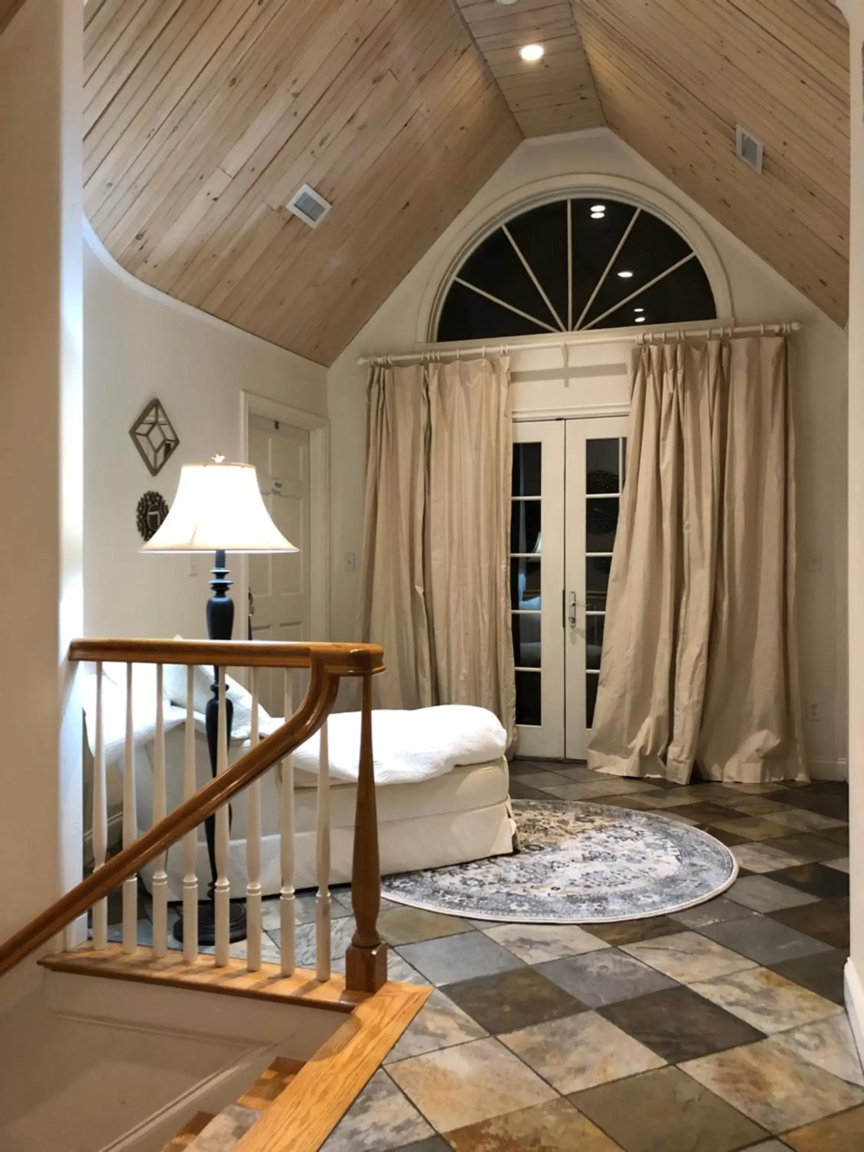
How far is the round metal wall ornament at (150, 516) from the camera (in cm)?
400.0
